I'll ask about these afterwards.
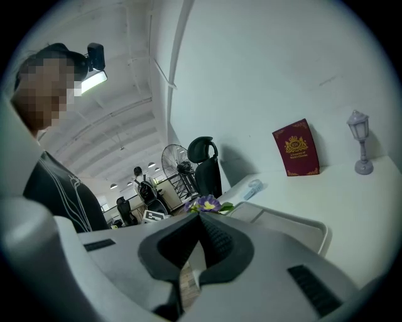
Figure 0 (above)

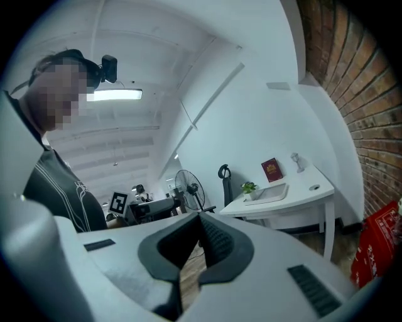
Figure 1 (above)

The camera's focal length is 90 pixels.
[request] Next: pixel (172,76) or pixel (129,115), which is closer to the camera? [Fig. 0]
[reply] Pixel (172,76).
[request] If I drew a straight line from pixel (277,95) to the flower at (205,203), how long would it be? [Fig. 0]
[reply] About 0.50m.
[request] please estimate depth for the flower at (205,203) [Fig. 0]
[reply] About 0.24m.
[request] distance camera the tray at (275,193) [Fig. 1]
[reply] About 0.52m.
